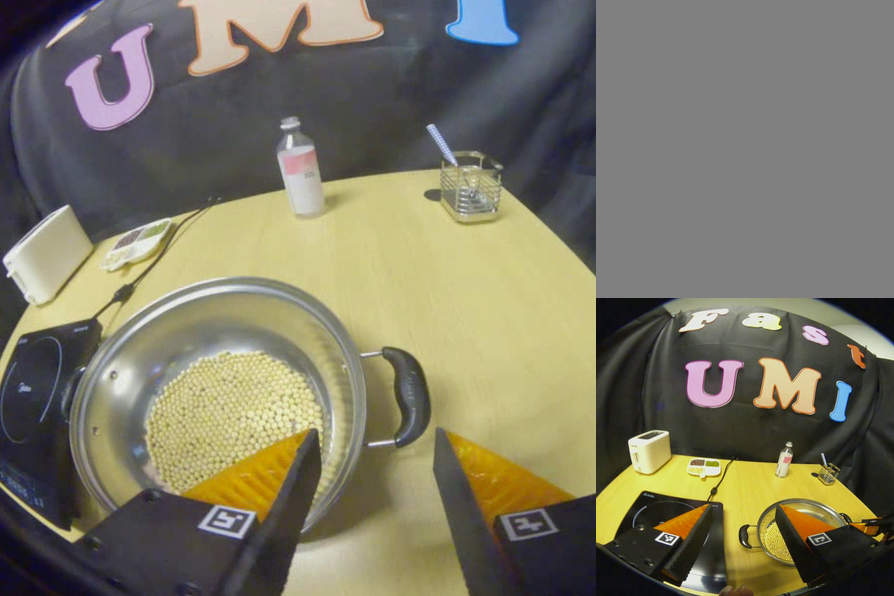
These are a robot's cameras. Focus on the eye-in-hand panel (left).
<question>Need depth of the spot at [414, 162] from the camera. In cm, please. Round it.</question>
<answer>61 centimetres.</answer>
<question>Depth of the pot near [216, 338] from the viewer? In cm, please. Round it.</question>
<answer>34 centimetres.</answer>
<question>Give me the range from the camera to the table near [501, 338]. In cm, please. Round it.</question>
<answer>26 centimetres.</answer>
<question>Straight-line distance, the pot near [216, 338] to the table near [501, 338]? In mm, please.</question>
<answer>298 millimetres.</answer>
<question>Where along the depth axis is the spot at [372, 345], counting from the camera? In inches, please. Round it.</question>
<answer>12 inches.</answer>
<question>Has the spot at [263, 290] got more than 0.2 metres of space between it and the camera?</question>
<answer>Yep.</answer>
